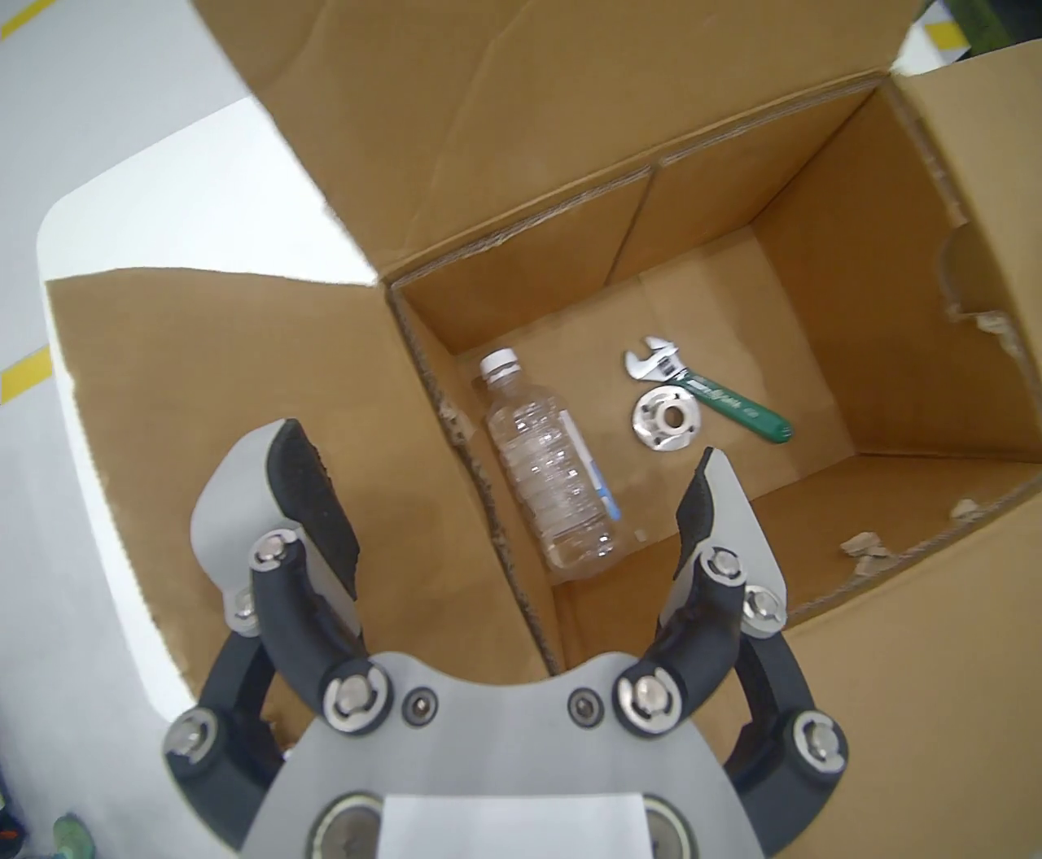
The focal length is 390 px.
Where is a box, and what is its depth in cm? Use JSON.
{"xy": [562, 183], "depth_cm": 18.3}
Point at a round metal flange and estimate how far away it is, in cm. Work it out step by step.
Pixel: (667, 419)
Endpoints: (632, 418), (700, 418)
Size in pixels = 700 - 632 = 68 px
Physical size ≈ 5.7 cm
Depth = focal length × physical size / size in pixels = 390 × 5.7 / 68 = 32.7 cm
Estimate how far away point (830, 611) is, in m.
0.167
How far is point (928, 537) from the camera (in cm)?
18.0
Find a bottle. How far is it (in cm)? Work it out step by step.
Pixel: (566, 499)
Endpoints: (499, 350), (597, 572)
Size in pixels = √((597 - 499)² + (572 - 350)²) = 243 px
Physical size ≈ 18.1 cm
Depth = focal length × physical size / size in pixels = 390 × 18.1 / 243 = 29.0 cm
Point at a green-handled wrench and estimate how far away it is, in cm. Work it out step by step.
Pixel: (663, 365)
Endpoints: (648, 358), (790, 423)
Size in pixels = √((790 - 648)² + (423 - 358)²) = 156 px
Physical size ≈ 13.1 cm
Depth = focal length × physical size / size in pixels = 390 × 13.1 / 156 = 32.8 cm
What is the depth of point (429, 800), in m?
0.049
